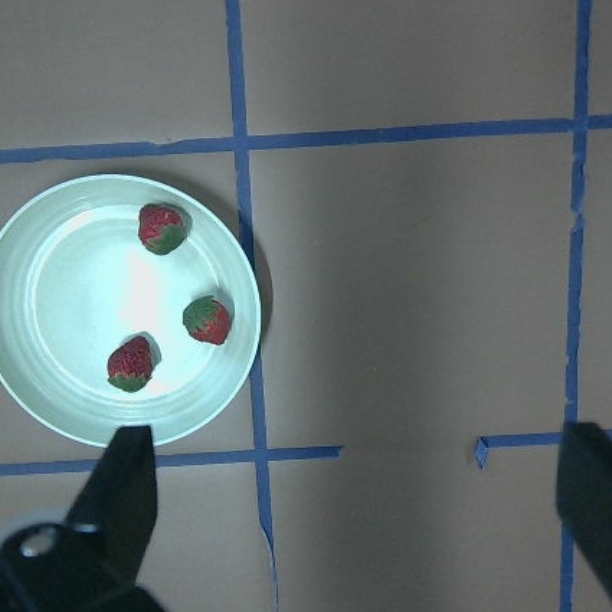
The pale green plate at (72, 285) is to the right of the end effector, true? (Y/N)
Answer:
N
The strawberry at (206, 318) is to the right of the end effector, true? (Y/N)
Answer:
N
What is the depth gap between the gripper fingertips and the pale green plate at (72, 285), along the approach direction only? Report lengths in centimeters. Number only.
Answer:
31.8
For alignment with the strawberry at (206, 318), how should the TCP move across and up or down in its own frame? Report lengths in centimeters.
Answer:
8.7 to the left, 5.1 down
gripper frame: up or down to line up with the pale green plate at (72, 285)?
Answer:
down
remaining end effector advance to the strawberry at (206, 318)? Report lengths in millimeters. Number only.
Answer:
297
